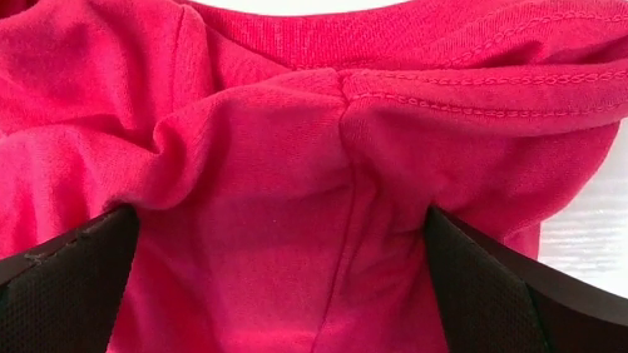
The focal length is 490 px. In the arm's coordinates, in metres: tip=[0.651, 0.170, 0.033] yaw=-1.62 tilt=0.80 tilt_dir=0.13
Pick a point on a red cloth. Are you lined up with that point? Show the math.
Red cloth: at (282, 150)
Spot straight below the gripper: (278, 223)
Error right in the image: about 0.006 m
Error up in the image: about 0.023 m
Image right, in the arm's axes = (cos(yaw), sin(yaw)) = (cos(-1.62), sin(-1.62)) = (-0.049, -0.999)
Image up, in the arm's axes = (-sin(yaw), cos(yaw)) = (0.999, -0.049)
Move = error right * image right + error up * image up = 0.006 * (-0.049, -0.999) + 0.023 * (0.999, -0.049) = (0.023, -0.007) m
New position = tip + move = (0.651, 0.170) + (0.023, -0.007) = (0.674, 0.163) m
Distance to move = sqrt(0.023^2 + (-0.007)^2) = 0.024 m
Lined up (within 0.02 m)? 0.024 >= 0.02, so no
